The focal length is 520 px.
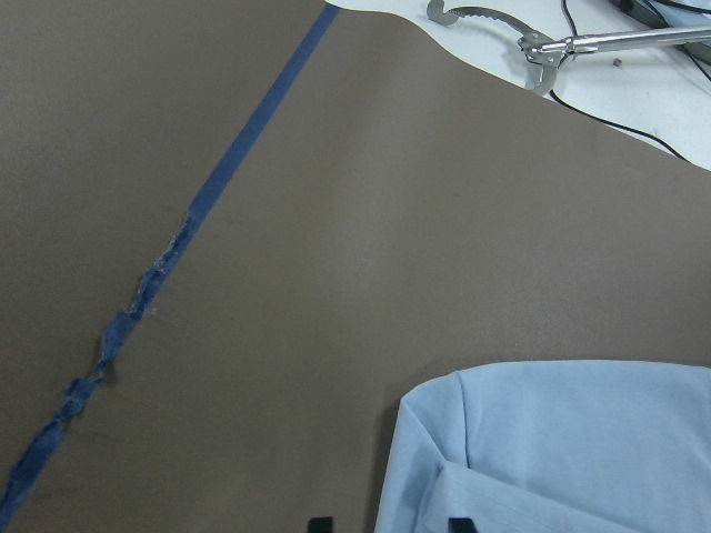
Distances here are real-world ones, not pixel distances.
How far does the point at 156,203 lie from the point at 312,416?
12.8cm

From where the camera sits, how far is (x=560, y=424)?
0.24 m

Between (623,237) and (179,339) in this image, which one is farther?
(623,237)

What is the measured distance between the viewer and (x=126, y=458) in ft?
0.65

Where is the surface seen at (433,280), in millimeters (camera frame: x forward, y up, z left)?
(268, -6, -40)

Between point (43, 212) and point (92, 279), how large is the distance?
0.138ft

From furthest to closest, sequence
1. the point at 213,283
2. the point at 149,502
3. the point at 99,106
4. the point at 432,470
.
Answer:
the point at 99,106 → the point at 213,283 → the point at 432,470 → the point at 149,502

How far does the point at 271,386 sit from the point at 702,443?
0.709 feet

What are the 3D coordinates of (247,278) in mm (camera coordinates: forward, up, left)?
(244, -4, 51)

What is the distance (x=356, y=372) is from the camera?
0.23 meters

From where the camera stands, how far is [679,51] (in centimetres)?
63.8

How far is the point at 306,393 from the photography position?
0.22 metres

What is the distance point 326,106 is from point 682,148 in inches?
17.06

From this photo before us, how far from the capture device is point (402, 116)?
1.051 ft

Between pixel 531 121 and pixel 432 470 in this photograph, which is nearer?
pixel 432 470

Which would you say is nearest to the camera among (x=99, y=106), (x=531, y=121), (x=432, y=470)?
(x=432, y=470)

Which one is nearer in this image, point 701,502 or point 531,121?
point 701,502

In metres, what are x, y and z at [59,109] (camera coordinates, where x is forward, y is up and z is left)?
(0.265, 0.083, 0.153)

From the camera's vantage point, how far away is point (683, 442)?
255mm

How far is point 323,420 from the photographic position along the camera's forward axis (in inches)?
8.69

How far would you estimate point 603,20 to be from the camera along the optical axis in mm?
629

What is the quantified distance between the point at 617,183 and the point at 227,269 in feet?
0.84

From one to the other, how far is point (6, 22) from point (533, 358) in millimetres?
338
